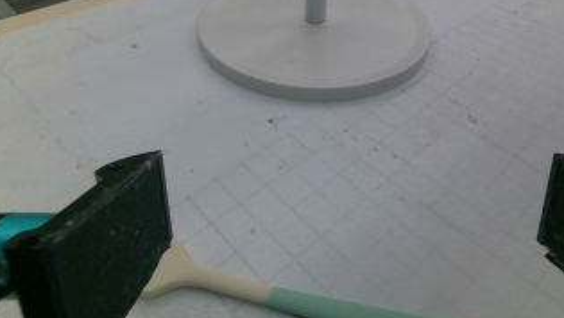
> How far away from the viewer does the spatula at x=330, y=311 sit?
About 18.1 centimetres.
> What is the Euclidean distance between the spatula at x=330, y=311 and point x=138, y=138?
Close to 16.7 centimetres.
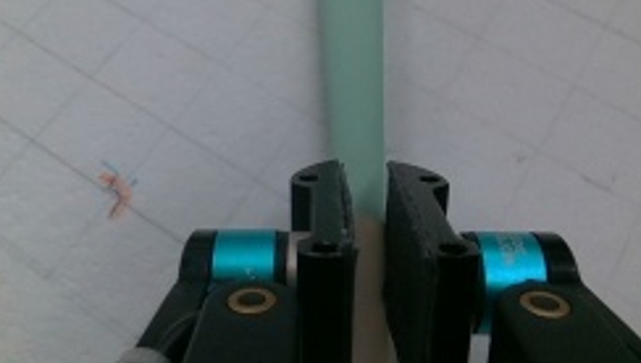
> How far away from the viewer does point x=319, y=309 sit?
About 7.3 centimetres.
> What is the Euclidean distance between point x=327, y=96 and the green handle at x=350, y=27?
Close to 1.9 centimetres.
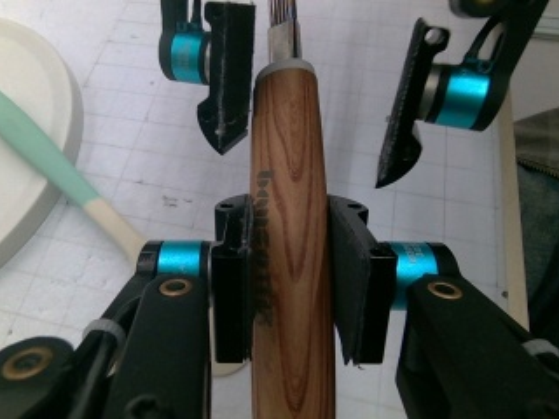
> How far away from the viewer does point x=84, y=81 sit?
About 22.7 centimetres.
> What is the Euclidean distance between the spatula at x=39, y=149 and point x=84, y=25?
Close to 11.7 centimetres.
